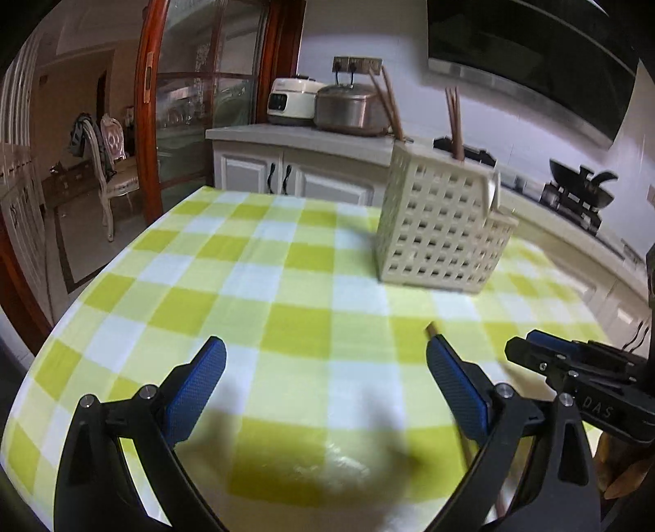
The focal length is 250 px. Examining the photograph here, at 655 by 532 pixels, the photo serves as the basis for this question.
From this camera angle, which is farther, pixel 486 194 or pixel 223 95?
pixel 223 95

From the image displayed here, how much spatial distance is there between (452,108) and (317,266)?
10.39 inches

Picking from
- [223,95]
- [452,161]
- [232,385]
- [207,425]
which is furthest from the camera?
[223,95]

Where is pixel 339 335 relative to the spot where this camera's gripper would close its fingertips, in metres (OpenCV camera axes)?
(0.012, 0.023, 0.084)

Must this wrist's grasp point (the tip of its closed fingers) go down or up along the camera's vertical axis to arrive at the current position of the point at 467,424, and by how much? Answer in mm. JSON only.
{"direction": "down", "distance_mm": 21}

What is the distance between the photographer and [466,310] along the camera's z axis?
0.258 meters

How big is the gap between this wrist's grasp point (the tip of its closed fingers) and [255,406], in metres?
0.080

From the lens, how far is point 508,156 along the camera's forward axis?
81.7 cm

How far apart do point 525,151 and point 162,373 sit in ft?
4.305

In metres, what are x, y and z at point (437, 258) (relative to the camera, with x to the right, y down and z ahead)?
(0.119, -0.012, 0.254)

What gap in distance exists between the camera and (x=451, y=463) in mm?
121

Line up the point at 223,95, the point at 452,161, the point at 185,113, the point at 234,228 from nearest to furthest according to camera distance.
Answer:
the point at 452,161 < the point at 234,228 < the point at 185,113 < the point at 223,95

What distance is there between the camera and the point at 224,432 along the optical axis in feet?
0.429

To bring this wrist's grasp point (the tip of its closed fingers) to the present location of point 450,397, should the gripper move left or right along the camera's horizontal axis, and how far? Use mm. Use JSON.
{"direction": "right", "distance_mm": 51}

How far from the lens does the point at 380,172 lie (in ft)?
2.042

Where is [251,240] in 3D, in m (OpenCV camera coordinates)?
(-0.100, -0.039, 0.326)

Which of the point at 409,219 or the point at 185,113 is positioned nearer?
the point at 409,219

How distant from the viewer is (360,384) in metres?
0.176

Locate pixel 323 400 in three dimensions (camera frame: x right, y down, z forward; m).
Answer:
(-0.003, 0.093, 0.162)

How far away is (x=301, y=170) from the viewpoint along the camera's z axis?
2.443 ft

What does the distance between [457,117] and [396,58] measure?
101.1 centimetres

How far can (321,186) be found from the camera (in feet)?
2.420

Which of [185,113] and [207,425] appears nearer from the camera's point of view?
[207,425]

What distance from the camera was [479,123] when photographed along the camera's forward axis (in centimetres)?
82.0

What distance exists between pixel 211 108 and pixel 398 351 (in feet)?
4.216

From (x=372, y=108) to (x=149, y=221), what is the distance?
1018 millimetres

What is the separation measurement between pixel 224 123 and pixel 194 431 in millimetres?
1356
